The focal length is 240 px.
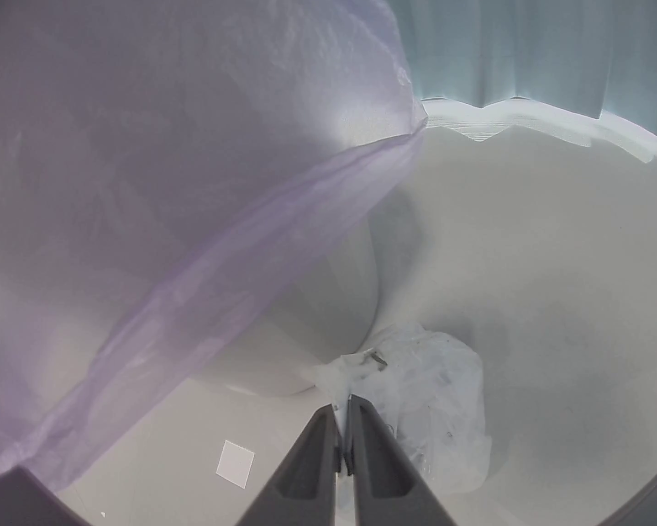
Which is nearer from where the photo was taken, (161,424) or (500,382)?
(500,382)

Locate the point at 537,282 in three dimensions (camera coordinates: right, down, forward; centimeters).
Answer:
(18.9, 1.4, 16.8)

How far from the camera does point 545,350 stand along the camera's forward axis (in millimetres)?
131

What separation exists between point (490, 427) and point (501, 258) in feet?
0.51

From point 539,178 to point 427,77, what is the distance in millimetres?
306

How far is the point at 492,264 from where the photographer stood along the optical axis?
197mm

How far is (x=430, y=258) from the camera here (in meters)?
0.23

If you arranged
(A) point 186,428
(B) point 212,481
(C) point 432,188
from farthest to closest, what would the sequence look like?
(C) point 432,188, (A) point 186,428, (B) point 212,481

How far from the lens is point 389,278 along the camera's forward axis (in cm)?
22.7

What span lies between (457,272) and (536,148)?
0.32m

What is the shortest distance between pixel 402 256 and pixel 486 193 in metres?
0.15

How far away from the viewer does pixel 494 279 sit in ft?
0.61

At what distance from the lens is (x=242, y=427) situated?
0.574 feet

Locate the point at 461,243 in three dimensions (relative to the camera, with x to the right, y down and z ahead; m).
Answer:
(0.139, -0.023, 0.225)

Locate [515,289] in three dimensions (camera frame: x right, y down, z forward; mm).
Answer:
(166, 21, 172)

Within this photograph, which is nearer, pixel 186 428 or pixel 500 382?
pixel 500 382

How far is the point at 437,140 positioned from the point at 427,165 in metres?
0.10

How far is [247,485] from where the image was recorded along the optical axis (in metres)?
0.14

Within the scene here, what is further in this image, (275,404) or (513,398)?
(275,404)

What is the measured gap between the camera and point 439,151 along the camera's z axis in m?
0.36

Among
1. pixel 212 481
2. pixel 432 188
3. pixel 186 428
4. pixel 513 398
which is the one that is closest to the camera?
pixel 513 398

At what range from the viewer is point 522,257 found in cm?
18.9

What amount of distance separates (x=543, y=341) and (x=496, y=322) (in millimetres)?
43
